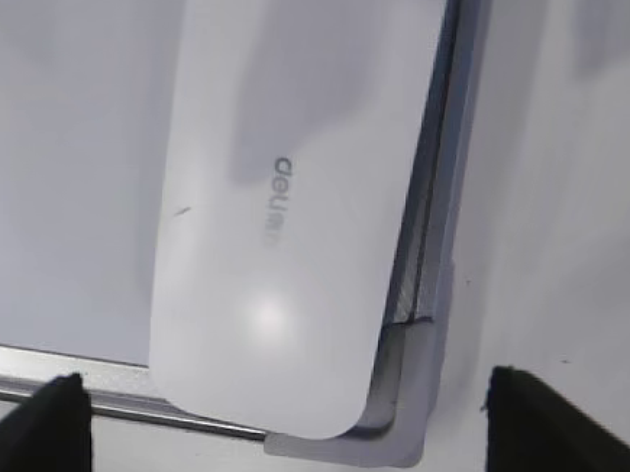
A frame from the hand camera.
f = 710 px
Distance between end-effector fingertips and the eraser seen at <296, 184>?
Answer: My estimate: 6.9 cm.
